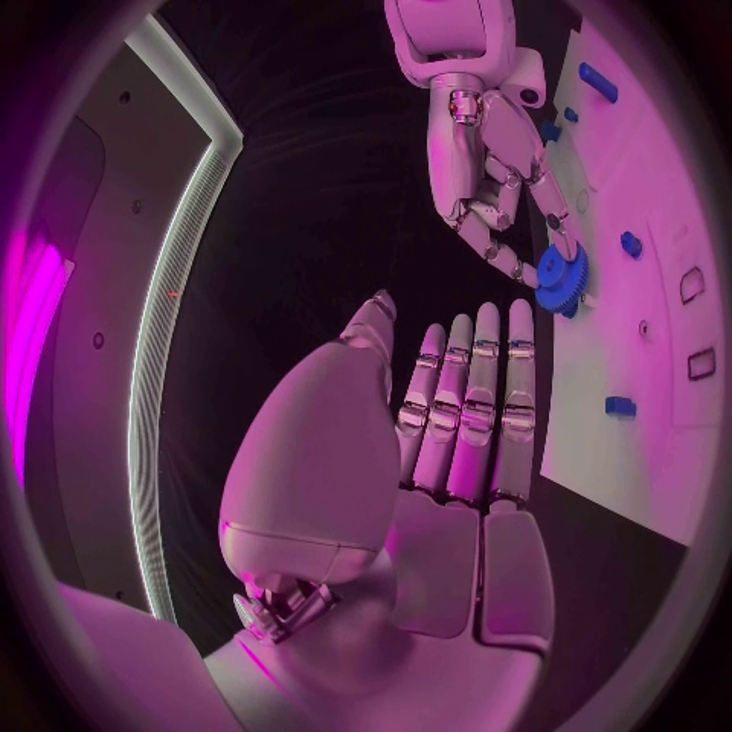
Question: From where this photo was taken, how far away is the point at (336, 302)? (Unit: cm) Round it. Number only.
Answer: 69

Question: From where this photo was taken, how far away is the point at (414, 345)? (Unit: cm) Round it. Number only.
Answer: 62

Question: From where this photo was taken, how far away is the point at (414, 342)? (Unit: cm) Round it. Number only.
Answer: 62

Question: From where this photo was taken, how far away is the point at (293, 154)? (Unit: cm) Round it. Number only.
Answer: 89

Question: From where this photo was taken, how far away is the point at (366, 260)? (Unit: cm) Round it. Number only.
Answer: 69

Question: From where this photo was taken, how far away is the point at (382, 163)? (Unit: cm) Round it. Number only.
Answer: 74

